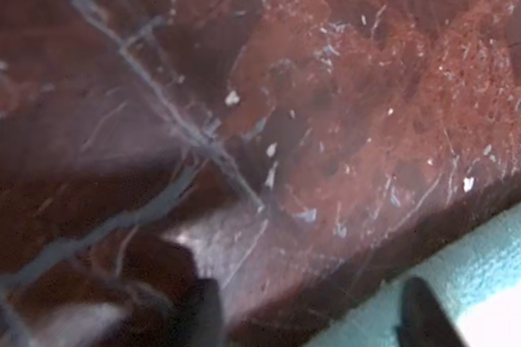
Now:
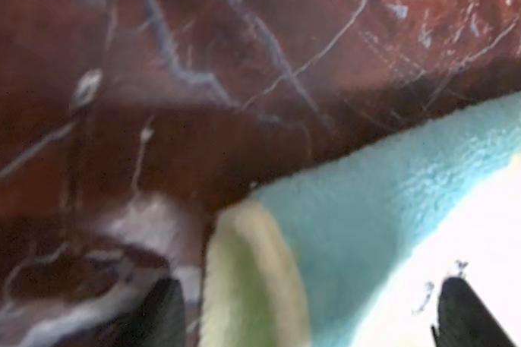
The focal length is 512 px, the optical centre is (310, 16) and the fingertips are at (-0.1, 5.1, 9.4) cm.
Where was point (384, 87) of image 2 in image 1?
[297, 291]
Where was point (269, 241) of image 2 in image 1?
out of view
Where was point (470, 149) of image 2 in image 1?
out of view
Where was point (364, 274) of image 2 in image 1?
out of view
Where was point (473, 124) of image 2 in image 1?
[395, 313]
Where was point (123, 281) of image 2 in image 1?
out of view
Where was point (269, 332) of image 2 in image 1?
out of view
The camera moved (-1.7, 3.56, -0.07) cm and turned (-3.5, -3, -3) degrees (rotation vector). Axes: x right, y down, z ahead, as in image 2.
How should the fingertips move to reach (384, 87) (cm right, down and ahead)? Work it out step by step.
Match in image 1: (297, 291)
Lens distortion: small
Corrected for the turn = (297, 291) rotated by (3.5, 3, 3) degrees = (311, 251)
Parallax in y = 251 − 87 = 164 px
Pixels from centre = 251 − 16 = 235 px
Depth = (focal length × move down − pixels from centre × move ahead) / parallax = (512 × 3.56 − 235 × (-0.07)) / 164 = (1822.72 − (-16.45)) / 164 = 1839.17 / 164 = 11.2 cm
Right of the camera = (x − centre x) × depth / focal length = (384 − 310) × 11.2 / 512 = 1.6 cm
Down from the camera = (y − centre y) × depth / focal length = (87 − 16) × 11.2 / 512 = 1.6 cm
Offset = (right, down, depth) − fingertips = (1.6, 1.6, 11.2) − (-0.1, 5.1, 9.4) = (1.7, -3.5, 1.8) cm
Would the fingertips close on that exact spot? no
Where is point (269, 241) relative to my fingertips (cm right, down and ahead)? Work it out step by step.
Match in image 1: out of view, so can't triangulate
Depth by eye ≈ 8.8 cm
Right of the camera ≈ -0.7 cm
Down from the camera ≈ 3.6 cm
Offset = (right, down, depth) − fingertips = (-0.7, 3.6, 8.8) − (-0.1, 5.1, 9.4) = (-0.6, -1.5, -0.6) cm
Would the fingertips close on that exact spot? maybe
